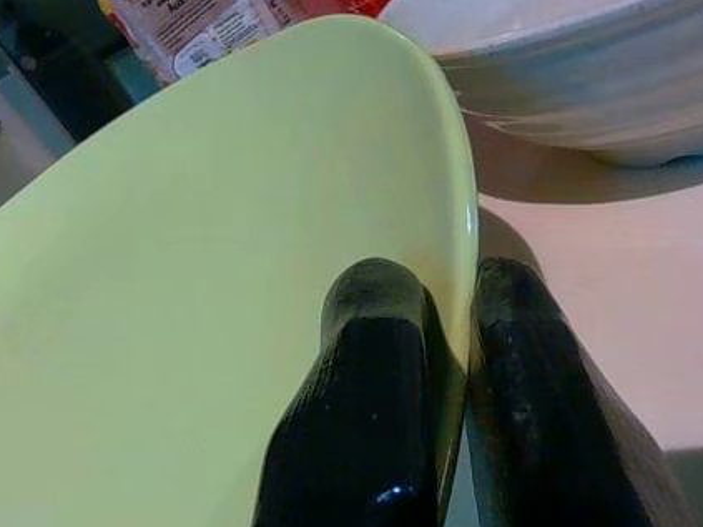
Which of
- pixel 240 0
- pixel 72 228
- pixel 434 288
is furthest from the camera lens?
pixel 240 0

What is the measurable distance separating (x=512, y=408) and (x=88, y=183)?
20.5 centimetres

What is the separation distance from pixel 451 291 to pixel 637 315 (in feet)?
0.244

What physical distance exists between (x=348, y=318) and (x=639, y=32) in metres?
0.087

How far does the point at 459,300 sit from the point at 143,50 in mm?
353

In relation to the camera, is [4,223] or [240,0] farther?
[240,0]

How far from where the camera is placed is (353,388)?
6.8cm

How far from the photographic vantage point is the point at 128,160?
23.0 cm

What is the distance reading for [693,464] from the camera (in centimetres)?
11.5

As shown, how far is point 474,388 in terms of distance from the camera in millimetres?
80

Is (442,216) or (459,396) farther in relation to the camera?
(442,216)

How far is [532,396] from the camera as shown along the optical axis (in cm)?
6.8

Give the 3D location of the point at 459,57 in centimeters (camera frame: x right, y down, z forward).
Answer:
(2.3, -4.4, 14.1)

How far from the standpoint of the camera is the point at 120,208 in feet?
0.746

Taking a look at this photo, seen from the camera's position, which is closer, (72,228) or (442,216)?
(442,216)

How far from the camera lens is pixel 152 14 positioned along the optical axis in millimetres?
378

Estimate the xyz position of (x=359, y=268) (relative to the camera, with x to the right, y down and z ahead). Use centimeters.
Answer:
(0.1, 0.1, 9.3)

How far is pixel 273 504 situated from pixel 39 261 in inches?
7.98

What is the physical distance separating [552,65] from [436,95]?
2.6cm

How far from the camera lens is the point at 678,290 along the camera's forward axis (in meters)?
0.147

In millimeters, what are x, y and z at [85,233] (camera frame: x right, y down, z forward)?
(-90, -10, 232)

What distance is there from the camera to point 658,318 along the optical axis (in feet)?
0.471

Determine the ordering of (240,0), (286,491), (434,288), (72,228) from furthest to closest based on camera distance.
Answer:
1. (240,0)
2. (72,228)
3. (434,288)
4. (286,491)
